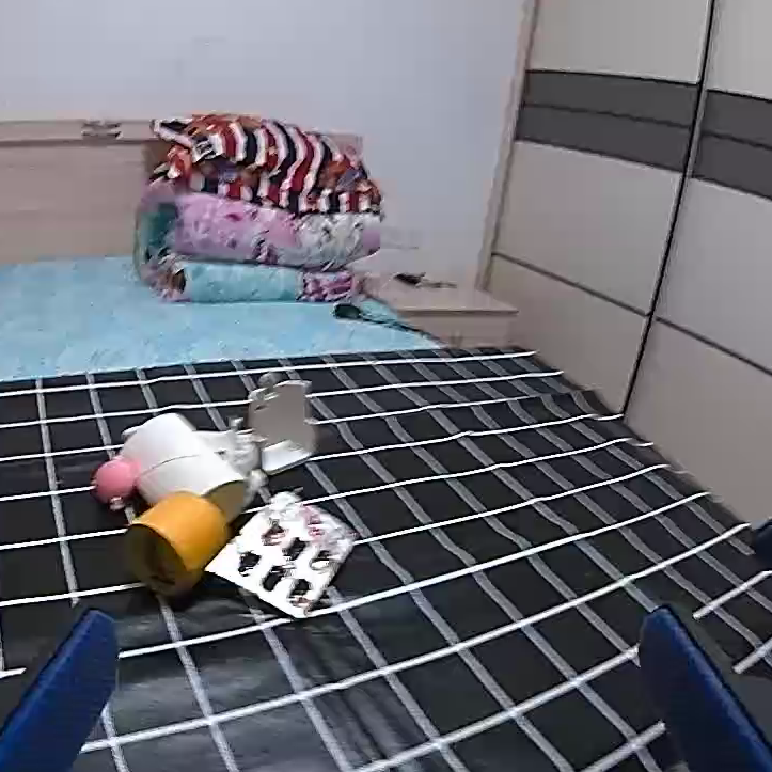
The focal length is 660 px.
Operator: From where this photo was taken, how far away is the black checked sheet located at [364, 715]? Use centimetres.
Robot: The camera is 29.7cm from the black checked sheet located at [364, 715].
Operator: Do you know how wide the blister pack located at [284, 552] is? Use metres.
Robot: I'd estimate 0.064m.
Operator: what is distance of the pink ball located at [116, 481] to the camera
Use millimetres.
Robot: The depth is 400mm.
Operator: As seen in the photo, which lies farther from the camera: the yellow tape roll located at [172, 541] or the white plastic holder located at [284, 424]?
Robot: That would be the white plastic holder.
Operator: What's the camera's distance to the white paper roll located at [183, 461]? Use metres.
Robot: 0.405m, roughly.
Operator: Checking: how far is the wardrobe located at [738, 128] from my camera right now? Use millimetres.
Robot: 1591mm from the camera.
